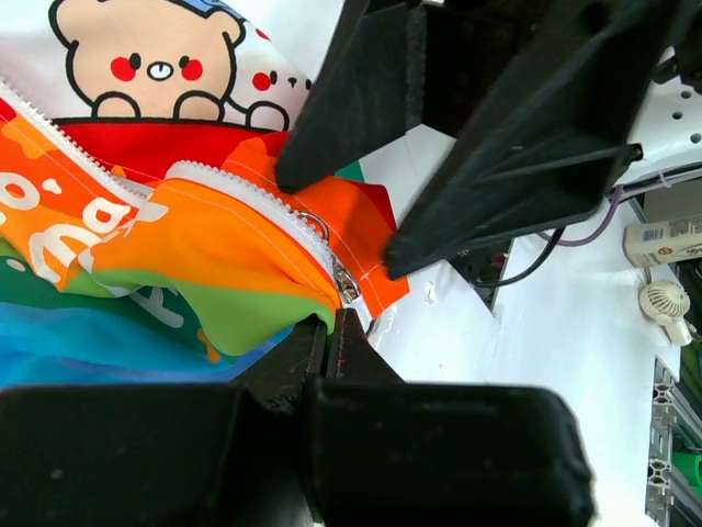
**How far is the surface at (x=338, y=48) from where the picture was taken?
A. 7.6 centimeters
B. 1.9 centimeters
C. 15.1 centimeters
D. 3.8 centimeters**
C.

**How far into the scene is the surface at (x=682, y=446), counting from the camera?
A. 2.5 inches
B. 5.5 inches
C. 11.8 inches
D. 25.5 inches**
D.

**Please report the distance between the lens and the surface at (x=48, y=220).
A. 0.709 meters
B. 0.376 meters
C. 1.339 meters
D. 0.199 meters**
D.

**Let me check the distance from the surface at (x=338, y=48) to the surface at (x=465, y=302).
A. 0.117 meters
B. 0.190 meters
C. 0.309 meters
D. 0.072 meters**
C.

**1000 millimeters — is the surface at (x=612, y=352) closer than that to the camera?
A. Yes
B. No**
A.

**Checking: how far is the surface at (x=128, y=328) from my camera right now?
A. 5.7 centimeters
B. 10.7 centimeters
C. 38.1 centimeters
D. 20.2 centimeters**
D.

